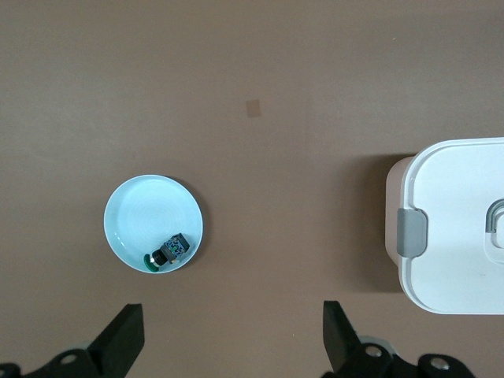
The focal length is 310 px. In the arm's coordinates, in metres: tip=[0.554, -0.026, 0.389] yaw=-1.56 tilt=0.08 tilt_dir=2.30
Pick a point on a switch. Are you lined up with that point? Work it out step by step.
Switch: at (168, 250)
Spot straight below the gripper: (261, 196)
Error right in the image ≈ -0.167 m
Error up in the image ≈ -0.093 m
Image right, in the arm's axes = (cos(yaw), sin(yaw)) = (cos(-1.56), sin(-1.56)) = (0.011, -1.000)
Image up, in the arm's axes = (-sin(yaw), cos(yaw)) = (1.000, 0.011)
Move = error right × image right + error up × image up = -0.167 × (0.011, -1.000) + (-0.093) × (1.000, 0.011) = (-0.095, 0.166) m
New position = tip + move = (0.554, -0.026) + (-0.095, 0.166) = (0.459, 0.140) m
Length of the move = √((-0.095)² + 0.166²) = 0.191 m
Lined up (within 0.02 m)? 0.191 ≥ 0.02, so no
